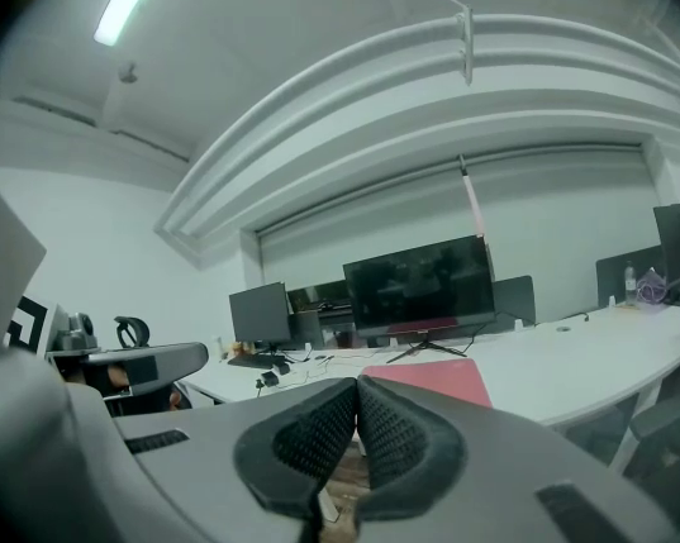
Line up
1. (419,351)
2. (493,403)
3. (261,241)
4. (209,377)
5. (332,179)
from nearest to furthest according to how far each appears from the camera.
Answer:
(493,403)
(419,351)
(209,377)
(332,179)
(261,241)

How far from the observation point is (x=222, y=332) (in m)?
1.832

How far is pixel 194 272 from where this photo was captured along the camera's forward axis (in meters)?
2.130

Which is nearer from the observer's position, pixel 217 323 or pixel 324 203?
pixel 324 203

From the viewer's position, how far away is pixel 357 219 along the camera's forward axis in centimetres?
141.1

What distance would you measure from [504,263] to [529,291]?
0.340 metres

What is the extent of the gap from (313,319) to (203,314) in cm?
171.2

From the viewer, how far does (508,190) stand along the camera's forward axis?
0.938 meters

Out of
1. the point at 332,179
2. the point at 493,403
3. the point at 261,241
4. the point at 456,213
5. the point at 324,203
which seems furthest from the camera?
the point at 261,241

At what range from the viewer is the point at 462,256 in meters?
0.700

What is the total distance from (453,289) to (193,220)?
2.536m

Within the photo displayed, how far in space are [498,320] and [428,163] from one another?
3.496 feet

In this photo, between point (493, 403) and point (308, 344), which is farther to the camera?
point (308, 344)

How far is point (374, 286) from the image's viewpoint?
87.0 centimetres

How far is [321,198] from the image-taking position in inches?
57.90

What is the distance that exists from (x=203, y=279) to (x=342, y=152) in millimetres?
2039

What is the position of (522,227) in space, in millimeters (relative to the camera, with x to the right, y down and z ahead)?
(1124, -296, 897)

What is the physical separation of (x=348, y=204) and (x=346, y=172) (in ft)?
0.890

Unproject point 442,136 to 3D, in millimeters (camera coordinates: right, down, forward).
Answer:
(596, -825, 937)

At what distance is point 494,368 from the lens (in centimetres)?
48.3

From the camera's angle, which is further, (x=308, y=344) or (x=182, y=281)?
(x=182, y=281)

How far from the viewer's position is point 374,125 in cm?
103.6

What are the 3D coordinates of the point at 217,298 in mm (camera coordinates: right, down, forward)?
(-1315, 270, 1882)
